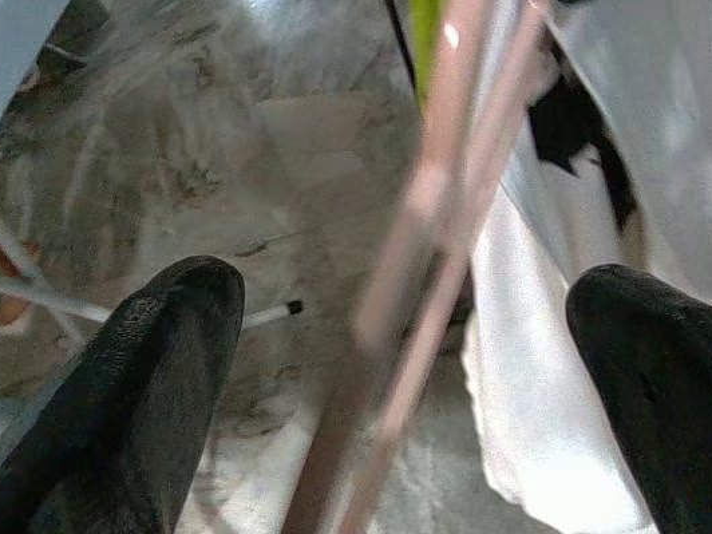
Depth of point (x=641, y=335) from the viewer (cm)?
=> approximately 7.8 cm
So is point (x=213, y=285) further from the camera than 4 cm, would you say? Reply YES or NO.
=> YES
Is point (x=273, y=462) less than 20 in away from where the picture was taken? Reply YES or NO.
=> NO
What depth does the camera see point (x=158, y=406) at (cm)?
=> approximately 6.7 cm
